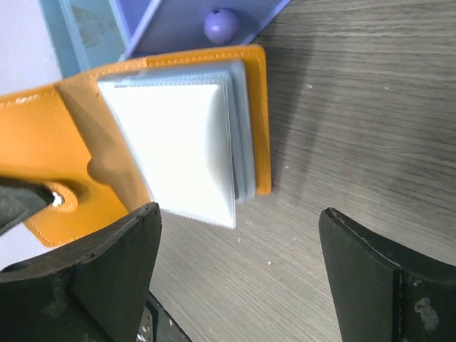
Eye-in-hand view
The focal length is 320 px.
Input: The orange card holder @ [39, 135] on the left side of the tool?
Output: yep
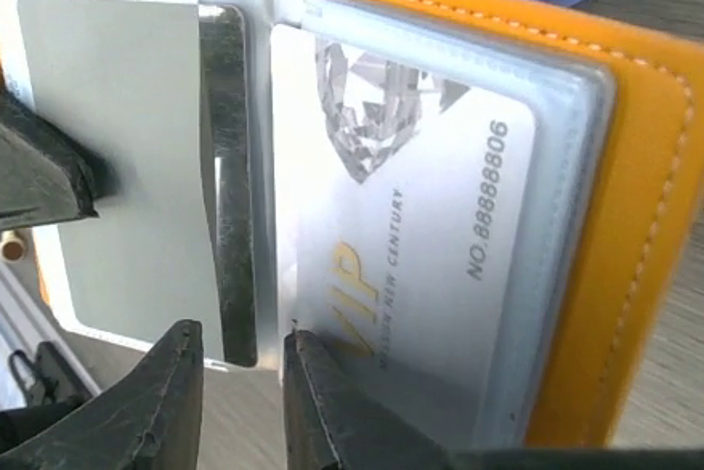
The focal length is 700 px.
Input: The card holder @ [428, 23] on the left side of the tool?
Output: nope
